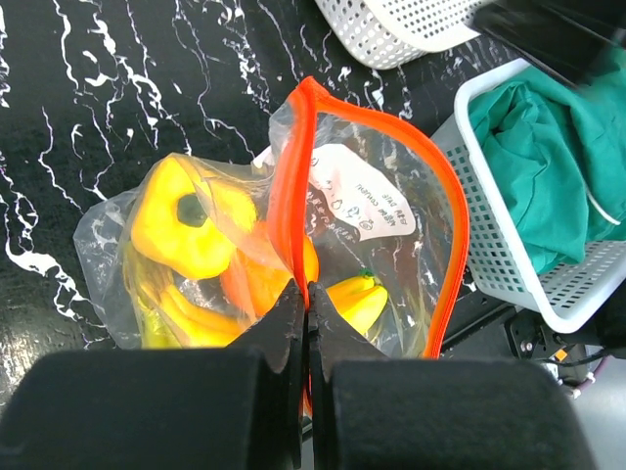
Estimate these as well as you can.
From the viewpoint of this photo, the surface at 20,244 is 0.267 metres away.
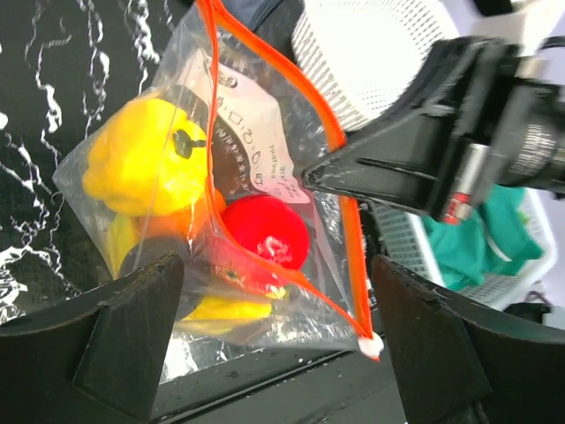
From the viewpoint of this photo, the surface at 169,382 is 0.353 metres away.
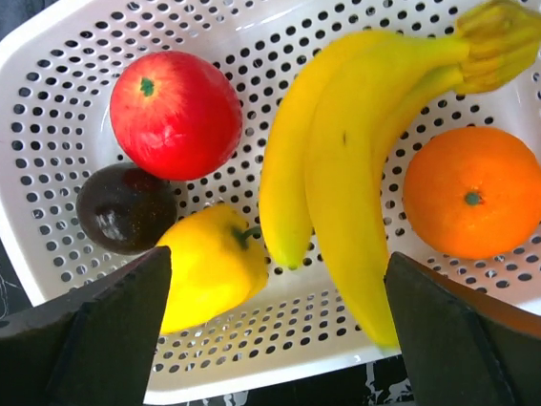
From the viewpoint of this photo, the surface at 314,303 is 0.263 metres away.
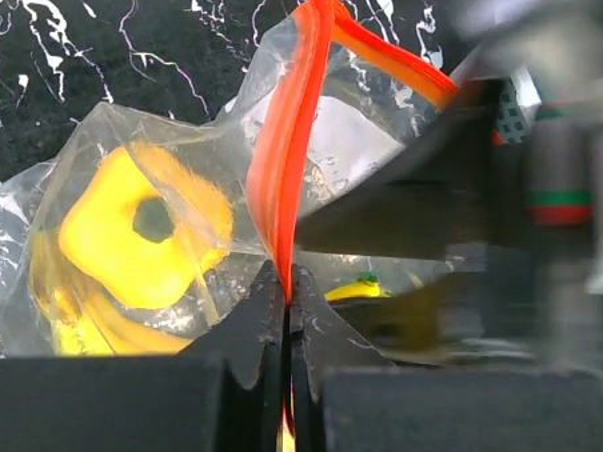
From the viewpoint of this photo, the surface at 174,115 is 0.327 metres away.
